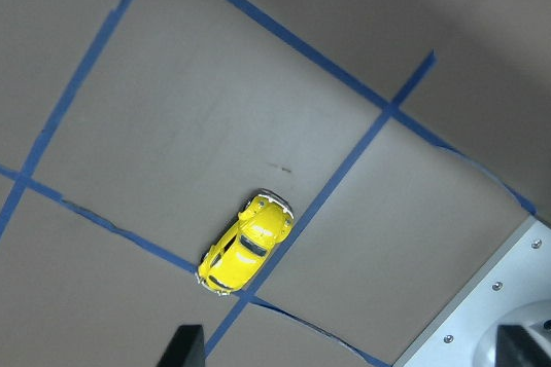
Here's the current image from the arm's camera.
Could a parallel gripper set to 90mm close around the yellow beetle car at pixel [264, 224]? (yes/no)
yes

